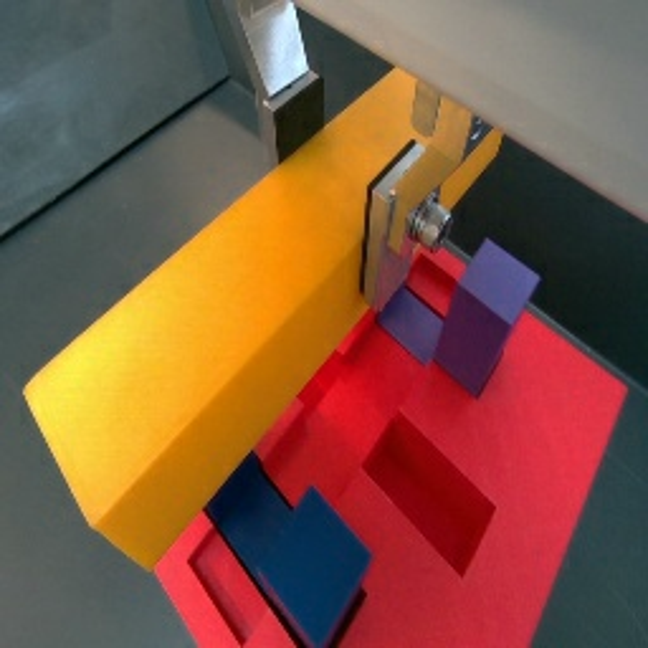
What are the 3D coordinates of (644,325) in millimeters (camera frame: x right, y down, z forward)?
(227, 1, 271)

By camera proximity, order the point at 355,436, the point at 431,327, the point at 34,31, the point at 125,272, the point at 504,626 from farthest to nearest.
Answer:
1. the point at 34,31
2. the point at 125,272
3. the point at 431,327
4. the point at 355,436
5. the point at 504,626

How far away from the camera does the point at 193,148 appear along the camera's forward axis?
0.416 meters

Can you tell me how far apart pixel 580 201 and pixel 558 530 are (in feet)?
0.551

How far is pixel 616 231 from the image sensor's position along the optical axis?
259 mm

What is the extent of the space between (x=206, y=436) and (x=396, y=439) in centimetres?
16.6

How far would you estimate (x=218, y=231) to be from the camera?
0.119 m

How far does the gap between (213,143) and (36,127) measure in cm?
16.4

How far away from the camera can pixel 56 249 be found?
0.355m

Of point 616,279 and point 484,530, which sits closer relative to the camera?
point 484,530

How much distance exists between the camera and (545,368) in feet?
0.769

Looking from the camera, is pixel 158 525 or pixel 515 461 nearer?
pixel 158 525

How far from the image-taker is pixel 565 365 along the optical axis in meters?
0.235

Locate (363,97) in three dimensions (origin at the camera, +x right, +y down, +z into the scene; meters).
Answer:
(0.018, -0.065, 0.151)

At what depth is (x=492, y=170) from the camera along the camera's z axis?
29.8 cm

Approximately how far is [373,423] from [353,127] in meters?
0.134

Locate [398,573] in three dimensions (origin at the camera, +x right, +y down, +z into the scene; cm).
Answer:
(3.9, 9.0, 18.8)

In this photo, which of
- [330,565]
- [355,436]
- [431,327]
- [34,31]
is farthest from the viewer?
[34,31]

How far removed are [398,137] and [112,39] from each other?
1.307ft

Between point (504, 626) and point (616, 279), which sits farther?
point (616, 279)

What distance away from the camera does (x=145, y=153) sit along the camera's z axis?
1.357 feet

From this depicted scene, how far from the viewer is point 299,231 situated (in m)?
0.120

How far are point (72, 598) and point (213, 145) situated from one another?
0.324 metres
